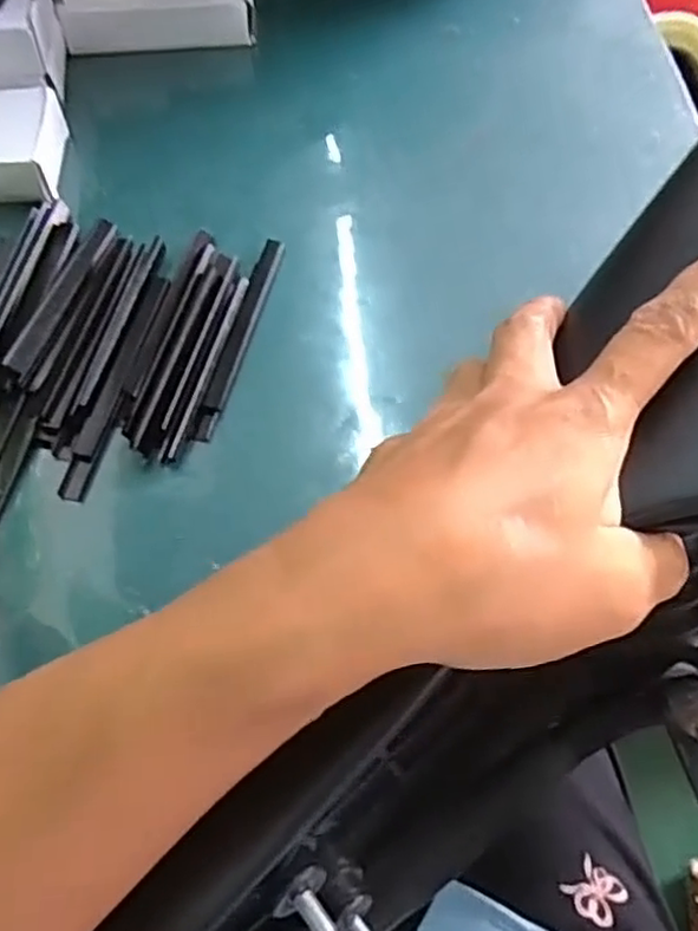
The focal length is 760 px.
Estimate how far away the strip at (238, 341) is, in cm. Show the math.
Edge pixels: (276, 240), (199, 441)
Actual size: about 11.3 cm
Size in pixels = sqrt((276 - 199)^2 + (441 - 240)^2) = 215 px
Depth = focal length * actual size / size in pixels = 760 * 11.3 / 215 = 39.9 cm
